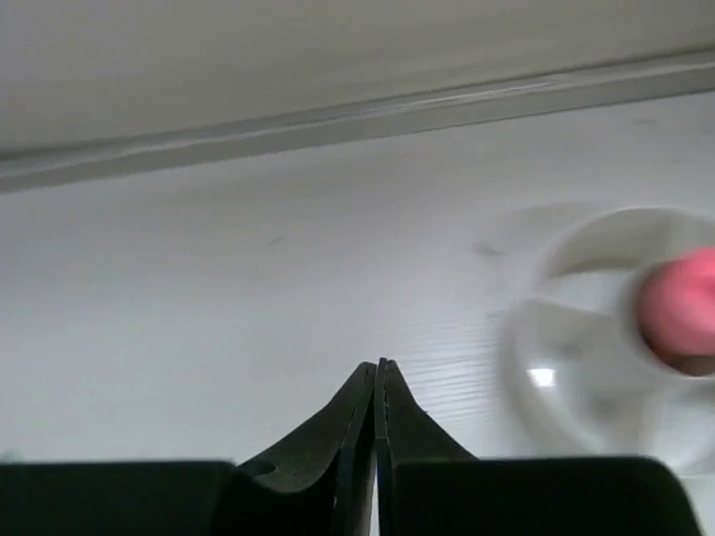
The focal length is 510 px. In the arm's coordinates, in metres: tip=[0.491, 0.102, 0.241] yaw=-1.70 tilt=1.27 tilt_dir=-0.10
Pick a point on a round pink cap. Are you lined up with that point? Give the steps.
Round pink cap: pixel (713, 299)
Going straight down, the gripper lands at: (417, 453)
Offset right in the image ~ 0.132 m
Offset up in the image ~ 0.041 m
Image right, in the arm's axes = (cos(yaw), sin(yaw)) = (cos(-1.70), sin(-1.70)) = (-0.129, -0.992)
Image up, in the arm's axes = (-sin(yaw), cos(yaw)) = (0.992, -0.129)
Move = offset right * image right + offset up * image up = 0.132 * (-0.129, -0.992) + 0.041 * (0.992, -0.129) = (0.024, -0.136) m
New position = tip + move = (0.491, 0.102) + (0.024, -0.136) = (0.515, -0.034) m
Distance to move = sqrt(0.024**2 + (-0.136)**2) = 0.138 m
Lined up (within 0.02 m)? 0.138 >= 0.02, so no
